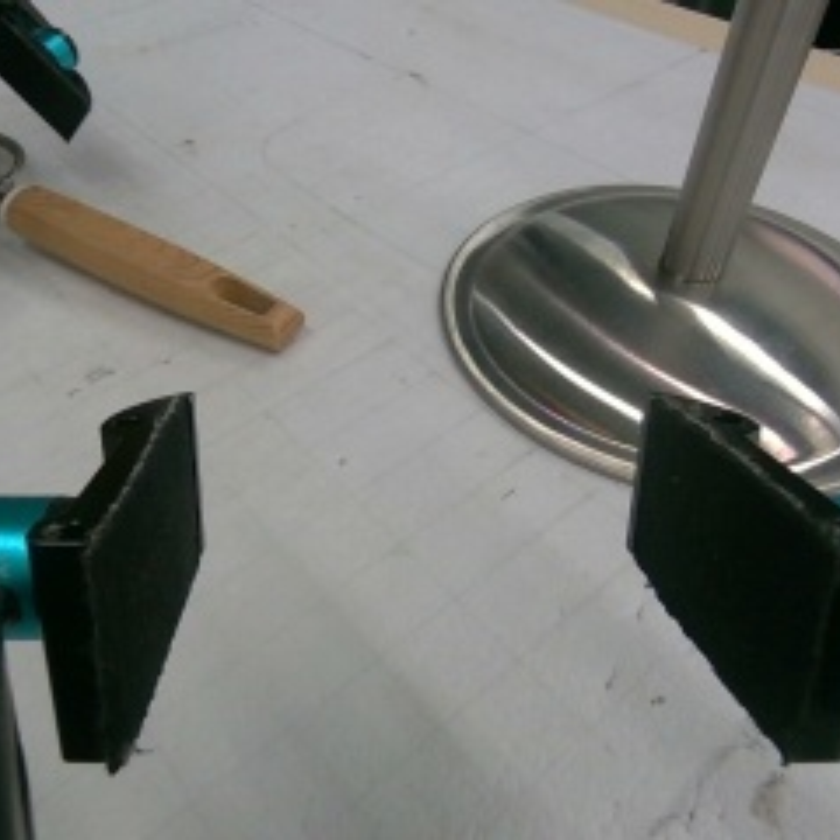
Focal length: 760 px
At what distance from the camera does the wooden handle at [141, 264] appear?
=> Depth: 24.7 cm.
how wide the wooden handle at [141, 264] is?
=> I'd say 2.0 cm.
